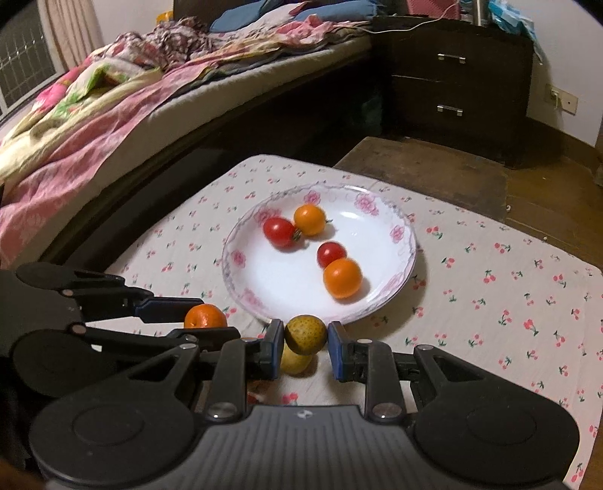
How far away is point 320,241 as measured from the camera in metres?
0.301

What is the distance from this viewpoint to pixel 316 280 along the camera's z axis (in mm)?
268

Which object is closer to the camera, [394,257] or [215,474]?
[215,474]

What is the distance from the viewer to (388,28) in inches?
26.29

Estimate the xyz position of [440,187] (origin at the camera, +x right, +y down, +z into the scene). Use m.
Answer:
(0.198, -0.109, 0.365)

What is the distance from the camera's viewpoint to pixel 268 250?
0.301 meters

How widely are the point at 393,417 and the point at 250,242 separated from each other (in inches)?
10.32

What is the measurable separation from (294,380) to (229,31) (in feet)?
4.957

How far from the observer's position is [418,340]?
21.5 cm

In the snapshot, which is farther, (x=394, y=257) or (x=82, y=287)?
(x=394, y=257)

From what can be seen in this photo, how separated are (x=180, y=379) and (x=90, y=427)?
0.030 metres

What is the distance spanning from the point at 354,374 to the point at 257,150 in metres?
0.535

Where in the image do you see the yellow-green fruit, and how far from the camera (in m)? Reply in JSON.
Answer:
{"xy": [305, 335], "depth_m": 0.138}

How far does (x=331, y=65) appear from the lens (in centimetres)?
63.5

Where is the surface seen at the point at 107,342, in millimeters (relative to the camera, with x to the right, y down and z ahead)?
(-91, 37, 102)

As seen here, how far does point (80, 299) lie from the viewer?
0.124 m

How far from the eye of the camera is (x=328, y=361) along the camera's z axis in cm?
21.8

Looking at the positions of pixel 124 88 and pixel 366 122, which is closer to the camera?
pixel 124 88
